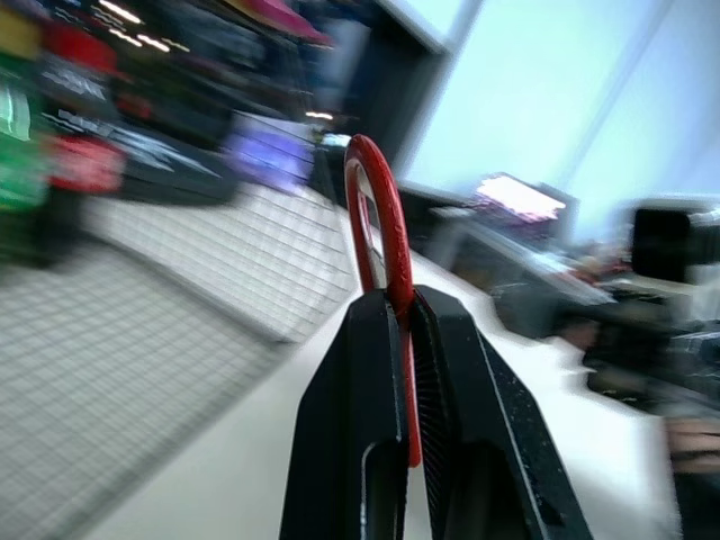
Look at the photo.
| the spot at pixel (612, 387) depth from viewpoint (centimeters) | 21.5 |
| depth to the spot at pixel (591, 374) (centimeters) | 21.8 |
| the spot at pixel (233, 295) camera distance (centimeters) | 38.3 |
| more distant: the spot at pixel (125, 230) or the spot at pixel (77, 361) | spot at pixel (125, 230) |
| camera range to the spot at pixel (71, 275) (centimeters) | 31.5 |
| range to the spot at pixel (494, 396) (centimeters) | 6.3 |
